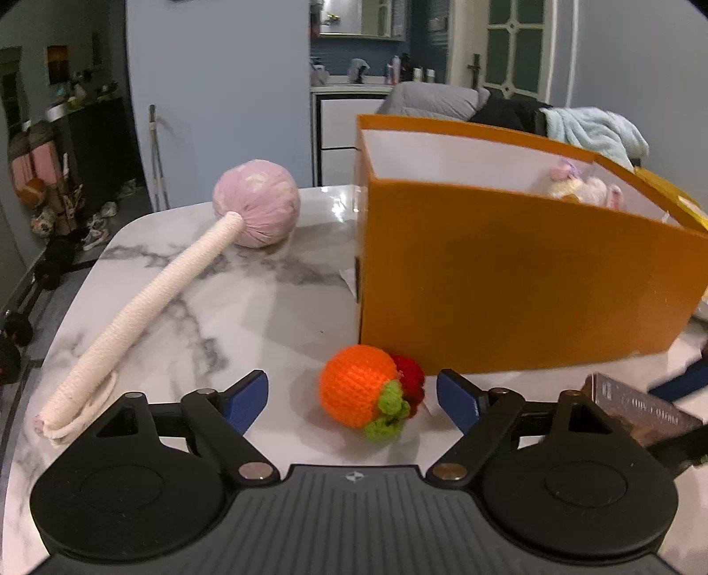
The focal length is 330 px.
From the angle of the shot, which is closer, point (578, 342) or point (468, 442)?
point (468, 442)

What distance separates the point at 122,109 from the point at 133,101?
1795 millimetres

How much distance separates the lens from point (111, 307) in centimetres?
23.7

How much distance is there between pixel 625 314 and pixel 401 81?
90.98 inches

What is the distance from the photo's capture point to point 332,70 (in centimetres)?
183.8

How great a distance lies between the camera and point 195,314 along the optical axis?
0.235 meters

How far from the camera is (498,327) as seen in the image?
169 millimetres

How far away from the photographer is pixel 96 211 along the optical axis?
2.070 metres

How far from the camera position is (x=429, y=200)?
0.412ft

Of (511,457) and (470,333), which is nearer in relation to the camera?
(511,457)

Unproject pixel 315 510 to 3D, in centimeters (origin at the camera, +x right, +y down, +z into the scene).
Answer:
(-0.7, 3.8, 5.0)

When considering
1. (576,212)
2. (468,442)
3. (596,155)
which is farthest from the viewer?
(596,155)

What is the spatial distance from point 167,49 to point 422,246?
1756 millimetres

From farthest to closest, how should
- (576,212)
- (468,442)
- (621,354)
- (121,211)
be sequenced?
(121,211) → (621,354) → (576,212) → (468,442)

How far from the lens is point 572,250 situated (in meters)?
0.136

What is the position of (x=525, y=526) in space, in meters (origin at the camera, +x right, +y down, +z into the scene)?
(0.030, 0.040, 0.041)

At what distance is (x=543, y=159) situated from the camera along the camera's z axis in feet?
0.994

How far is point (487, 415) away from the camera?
80mm

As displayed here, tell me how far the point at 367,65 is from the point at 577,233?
2.289 m

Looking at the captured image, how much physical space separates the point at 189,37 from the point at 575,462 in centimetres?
182.7

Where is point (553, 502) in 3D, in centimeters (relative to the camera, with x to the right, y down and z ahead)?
(3.7, 3.9, 4.4)

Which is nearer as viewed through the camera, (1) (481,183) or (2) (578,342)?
(2) (578,342)

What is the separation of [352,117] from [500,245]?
5.825 ft
